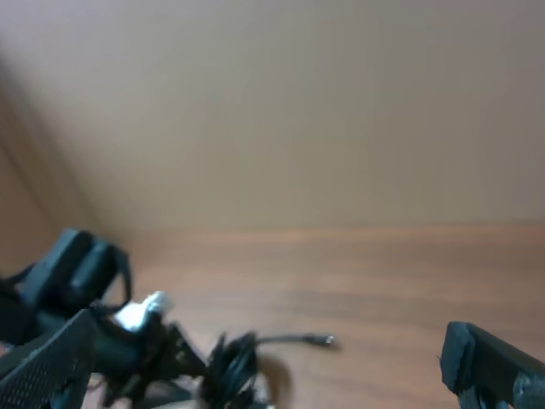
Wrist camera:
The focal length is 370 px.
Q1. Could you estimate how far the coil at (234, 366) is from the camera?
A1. approx. 43.5 cm

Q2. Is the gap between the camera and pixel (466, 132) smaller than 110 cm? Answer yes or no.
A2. yes

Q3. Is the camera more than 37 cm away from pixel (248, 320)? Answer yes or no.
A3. yes

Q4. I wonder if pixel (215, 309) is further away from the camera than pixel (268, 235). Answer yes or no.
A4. no

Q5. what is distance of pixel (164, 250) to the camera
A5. approx. 88.8 cm

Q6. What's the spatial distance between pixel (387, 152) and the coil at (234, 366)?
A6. approx. 40.0 cm

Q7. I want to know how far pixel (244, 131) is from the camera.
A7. approx. 70.1 cm

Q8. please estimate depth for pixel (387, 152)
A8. approx. 60.4 cm

